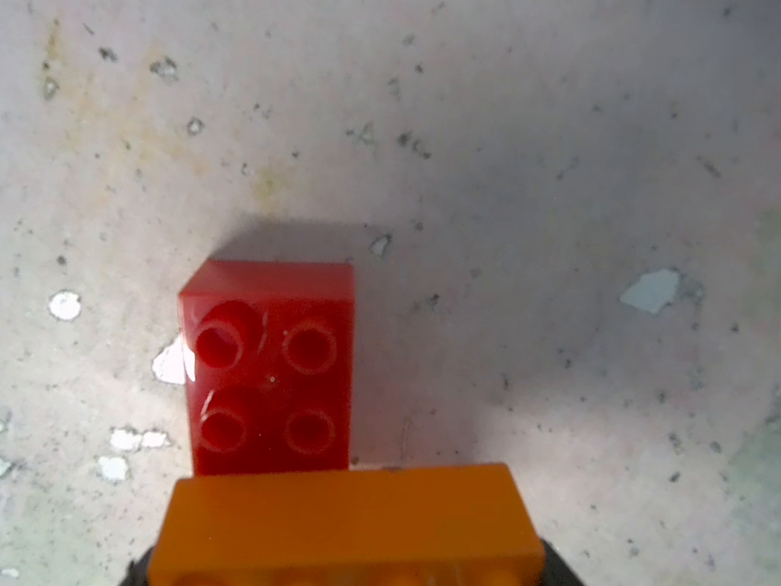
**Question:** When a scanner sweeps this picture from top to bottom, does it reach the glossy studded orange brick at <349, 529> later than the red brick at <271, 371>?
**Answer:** yes

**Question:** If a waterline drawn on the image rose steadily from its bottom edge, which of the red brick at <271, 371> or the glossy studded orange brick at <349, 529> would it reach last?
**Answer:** the red brick

